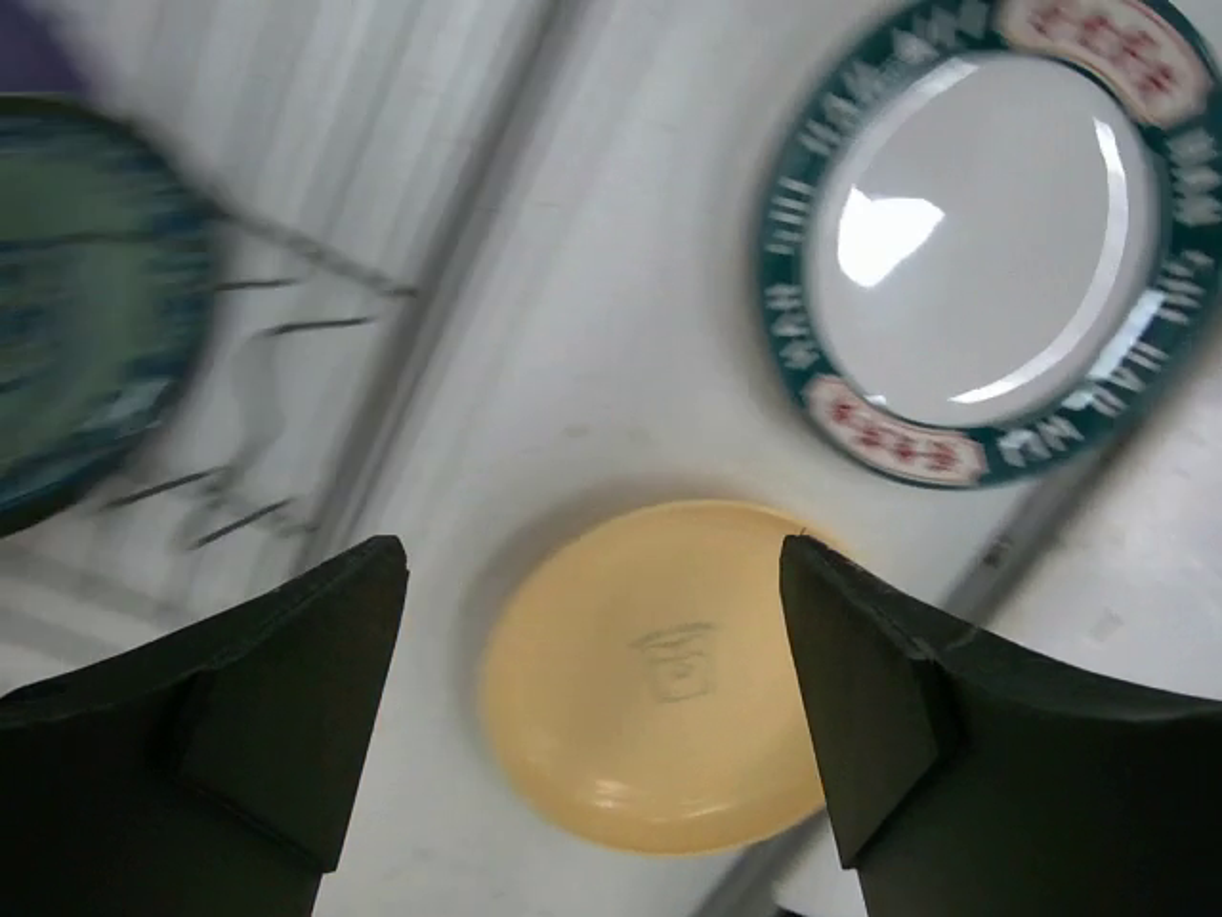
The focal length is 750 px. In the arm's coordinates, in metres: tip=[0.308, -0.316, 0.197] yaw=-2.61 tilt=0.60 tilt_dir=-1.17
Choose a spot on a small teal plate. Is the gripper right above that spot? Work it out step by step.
Small teal plate: pixel (107, 239)
Going straight down, the gripper lands at: (567, 383)
Error right in the image ≈ -0.149 m
Error up in the image ≈ 0.062 m
Image right, in the arm's axes = (cos(yaw), sin(yaw)) = (cos(-2.61), sin(-2.61)) = (-0.862, -0.507)
Image up, in the arm's axes = (-sin(yaw), cos(yaw)) = (0.507, -0.862)
Move = error right · image right + error up · image up = -0.149 · (-0.862, -0.507) + 0.062 · (0.507, -0.862) = (0.160, 0.022) m
New position = tip + move = (0.308, -0.316) + (0.160, 0.022) = (0.468, -0.294) m
Distance to move = √(0.160² + 0.022²) = 0.162 m
Lined up (within 0.02 m)? 0.162 ≥ 0.02, so no
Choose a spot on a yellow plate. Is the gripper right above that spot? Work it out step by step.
Yellow plate: pixel (642, 702)
Going straight down, the gripper lands at: (567, 383)
Error right in the image ≈ 0.033 m
Error up in the image ≈ -0.165 m
Image right, in the arm's axes = (cos(yaw), sin(yaw)) = (cos(-2.61), sin(-2.61)) = (-0.862, -0.507)
Image up, in the arm's axes = (-sin(yaw), cos(yaw)) = (0.507, -0.862)
Move = error right · image right + error up · image up = 0.033 · (-0.862, -0.507) + (-0.165) · (0.507, -0.862) = (-0.112, 0.125) m
New position = tip + move = (0.308, -0.316) + (-0.112, 0.125) = (0.196, -0.191) m
Distance to move = √((-0.112)² + 0.125²) = 0.168 m
Lined up (within 0.02 m)? 0.168 ≥ 0.02, so no
